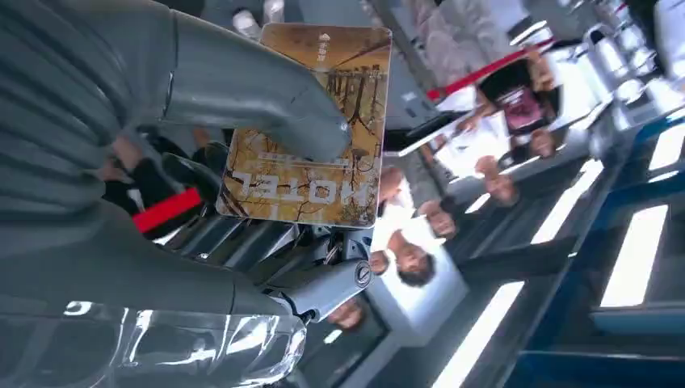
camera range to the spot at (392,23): 201.5 cm.
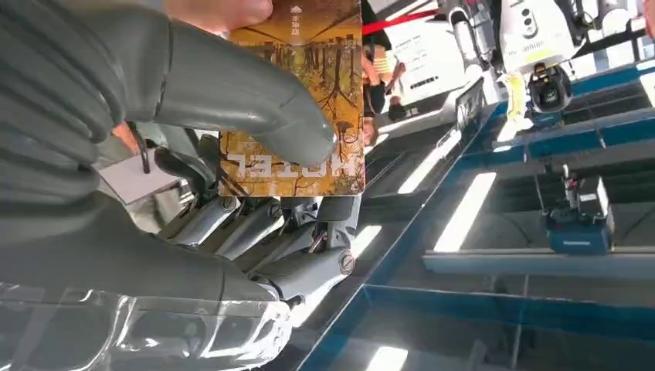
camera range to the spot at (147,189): 146.3 cm.
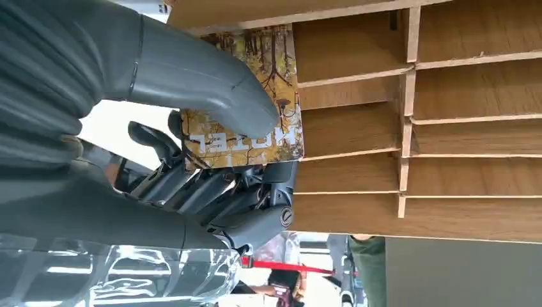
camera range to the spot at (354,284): 207.0 cm.
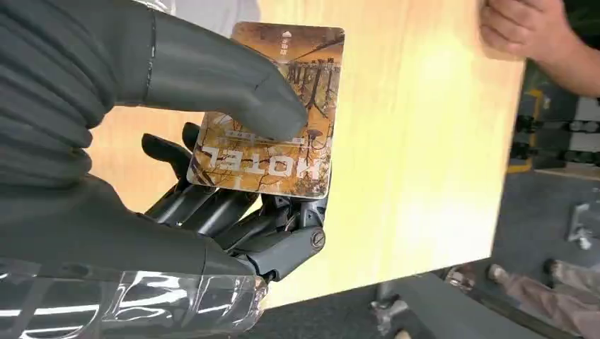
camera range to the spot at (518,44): 40.9 cm.
